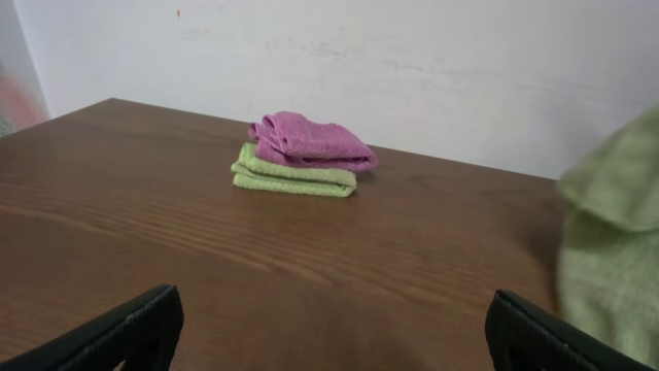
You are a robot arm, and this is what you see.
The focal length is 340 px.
Looking at the image, how far left or right of the fingertips is the purple towel located at (301,143)?
A: left 3.9 centimeters
B: right 3.9 centimeters
A
From the camera, how far is the cloth located at (262,175)?
A: 28.8 centimeters
B: 12.5 centimeters
C: 19.0 centimeters
D: 43.7 centimeters
D
The cloth located at (262,175) is on the left or the right of the end effector?
A: left
B: right
A
how far do I still have to push forward to be even with the purple towel located at (301,143)
A: 33.0 centimeters
B: 23.4 centimeters
A
